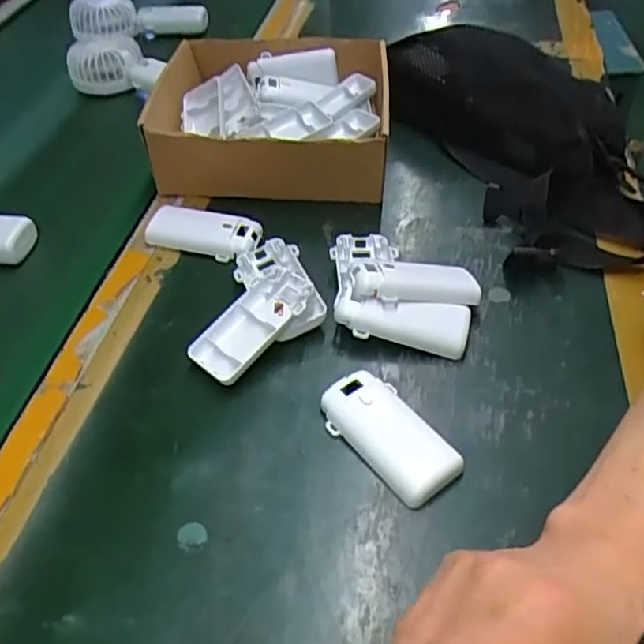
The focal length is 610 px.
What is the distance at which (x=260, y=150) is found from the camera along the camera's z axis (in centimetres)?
51.6

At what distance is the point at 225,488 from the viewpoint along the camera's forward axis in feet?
1.190

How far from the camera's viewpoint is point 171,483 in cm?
36.7

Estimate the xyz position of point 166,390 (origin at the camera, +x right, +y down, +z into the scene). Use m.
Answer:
(-0.105, 0.046, 0.413)

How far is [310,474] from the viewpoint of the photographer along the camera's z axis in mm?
366

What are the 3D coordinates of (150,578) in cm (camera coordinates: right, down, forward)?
(-9.2, 13.8, 32.9)

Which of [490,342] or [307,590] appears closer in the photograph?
[307,590]

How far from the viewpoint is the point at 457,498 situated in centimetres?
35.2

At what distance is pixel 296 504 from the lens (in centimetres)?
35.3

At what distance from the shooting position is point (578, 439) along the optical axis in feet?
1.229

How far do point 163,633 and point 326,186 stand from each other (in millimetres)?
374

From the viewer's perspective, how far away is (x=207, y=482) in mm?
366

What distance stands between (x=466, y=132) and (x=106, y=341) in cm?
38.7

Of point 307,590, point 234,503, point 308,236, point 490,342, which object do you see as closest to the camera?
point 307,590

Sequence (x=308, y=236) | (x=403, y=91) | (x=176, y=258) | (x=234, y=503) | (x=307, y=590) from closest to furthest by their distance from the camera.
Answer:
1. (x=307, y=590)
2. (x=234, y=503)
3. (x=176, y=258)
4. (x=308, y=236)
5. (x=403, y=91)

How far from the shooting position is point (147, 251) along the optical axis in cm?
51.9

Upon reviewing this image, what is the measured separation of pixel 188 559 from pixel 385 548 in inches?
4.26

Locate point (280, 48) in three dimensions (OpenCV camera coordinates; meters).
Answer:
(-0.044, -0.293, 0.656)

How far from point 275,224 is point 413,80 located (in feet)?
0.702

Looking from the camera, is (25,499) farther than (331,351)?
No

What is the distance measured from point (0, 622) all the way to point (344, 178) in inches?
15.90

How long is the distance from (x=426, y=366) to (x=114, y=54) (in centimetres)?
57.8

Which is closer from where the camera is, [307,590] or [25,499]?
[307,590]
